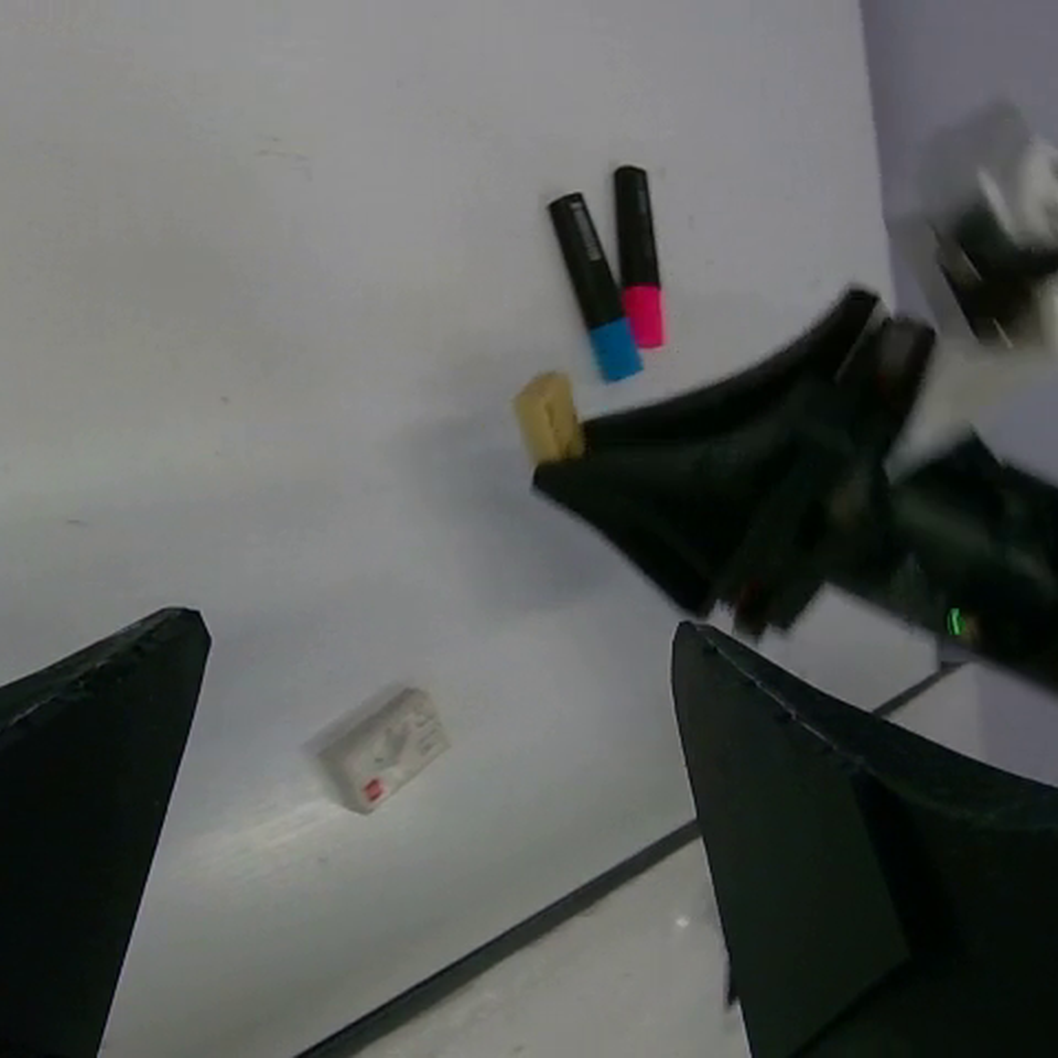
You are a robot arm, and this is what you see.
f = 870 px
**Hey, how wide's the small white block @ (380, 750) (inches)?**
1.6 in

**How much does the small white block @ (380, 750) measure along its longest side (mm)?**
61 mm

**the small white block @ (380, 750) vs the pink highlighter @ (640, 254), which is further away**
The pink highlighter

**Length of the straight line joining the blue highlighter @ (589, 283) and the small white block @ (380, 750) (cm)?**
27.1 cm

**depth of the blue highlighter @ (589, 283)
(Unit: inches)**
18.6 in

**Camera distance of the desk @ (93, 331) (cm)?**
32.5 cm

